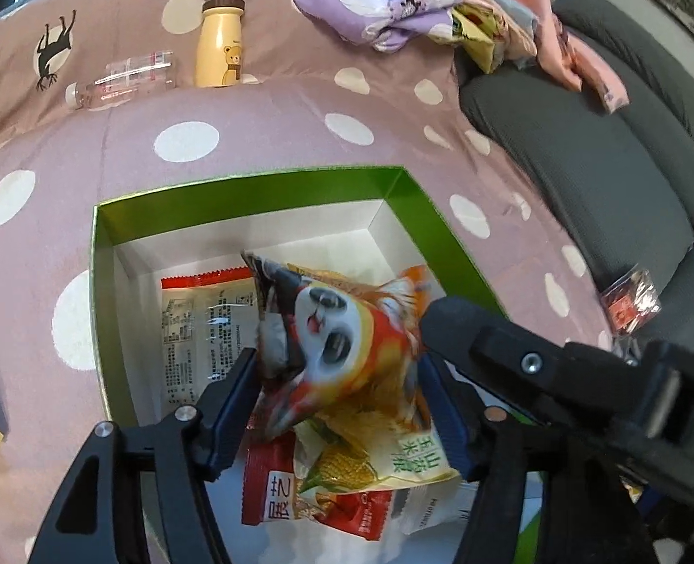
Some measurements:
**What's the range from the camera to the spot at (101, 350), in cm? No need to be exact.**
Approximately 8 centimetres

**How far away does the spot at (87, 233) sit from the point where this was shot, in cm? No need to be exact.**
Approximately 16 centimetres

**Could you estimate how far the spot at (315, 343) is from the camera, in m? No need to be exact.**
Approximately 0.10 metres

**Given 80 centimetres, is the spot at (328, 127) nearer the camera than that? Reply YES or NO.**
YES

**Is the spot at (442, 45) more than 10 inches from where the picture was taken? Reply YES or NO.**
YES

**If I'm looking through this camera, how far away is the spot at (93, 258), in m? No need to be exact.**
Approximately 0.09 metres

